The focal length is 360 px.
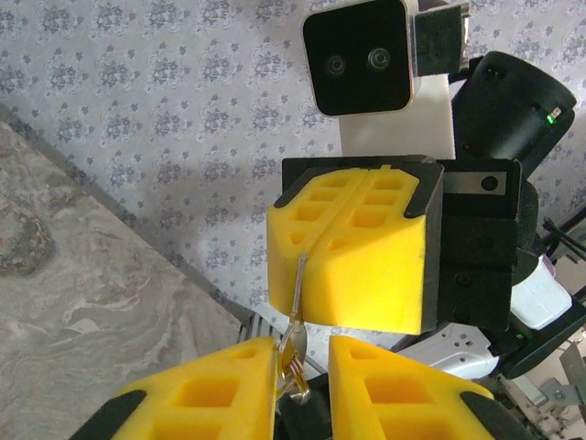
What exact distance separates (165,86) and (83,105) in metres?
0.150

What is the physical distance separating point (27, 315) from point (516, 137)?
459 millimetres

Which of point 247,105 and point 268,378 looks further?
point 247,105

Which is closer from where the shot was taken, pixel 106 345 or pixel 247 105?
pixel 106 345

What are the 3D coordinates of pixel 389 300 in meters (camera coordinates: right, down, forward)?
(0.025, 0.021, 0.096)

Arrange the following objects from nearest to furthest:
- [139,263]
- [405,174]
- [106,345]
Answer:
[405,174] → [106,345] → [139,263]

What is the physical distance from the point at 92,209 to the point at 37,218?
106mm

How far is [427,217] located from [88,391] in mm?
396

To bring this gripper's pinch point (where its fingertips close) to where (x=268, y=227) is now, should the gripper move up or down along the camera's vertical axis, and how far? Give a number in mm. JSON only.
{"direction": "up", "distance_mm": 33}

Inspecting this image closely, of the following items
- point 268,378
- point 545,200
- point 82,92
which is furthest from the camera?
point 545,200

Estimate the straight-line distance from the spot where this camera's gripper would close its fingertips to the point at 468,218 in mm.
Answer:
91

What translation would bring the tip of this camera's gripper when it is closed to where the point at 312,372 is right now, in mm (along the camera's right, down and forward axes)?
(30, 276, 641)

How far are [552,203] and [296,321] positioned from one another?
76.1 cm

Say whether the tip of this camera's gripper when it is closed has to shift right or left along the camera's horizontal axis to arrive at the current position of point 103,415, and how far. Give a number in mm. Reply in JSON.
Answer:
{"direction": "left", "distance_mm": 33}

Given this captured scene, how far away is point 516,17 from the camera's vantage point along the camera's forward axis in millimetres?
588

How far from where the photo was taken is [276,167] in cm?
65.6

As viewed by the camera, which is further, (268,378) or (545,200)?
(545,200)

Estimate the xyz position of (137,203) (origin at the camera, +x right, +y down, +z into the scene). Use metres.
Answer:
(-0.300, -0.031, 0.673)

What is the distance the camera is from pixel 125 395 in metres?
0.063

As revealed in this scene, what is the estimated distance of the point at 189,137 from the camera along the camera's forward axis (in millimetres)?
639

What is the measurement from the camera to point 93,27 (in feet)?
1.919

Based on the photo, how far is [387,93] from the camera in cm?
14.1

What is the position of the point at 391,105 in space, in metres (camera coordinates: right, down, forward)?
(0.037, -0.046, 0.143)

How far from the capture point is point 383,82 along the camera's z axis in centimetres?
14.0

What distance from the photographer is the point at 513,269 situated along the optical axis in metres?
0.138

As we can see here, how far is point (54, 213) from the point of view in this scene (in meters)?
0.502

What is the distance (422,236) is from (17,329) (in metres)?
0.411
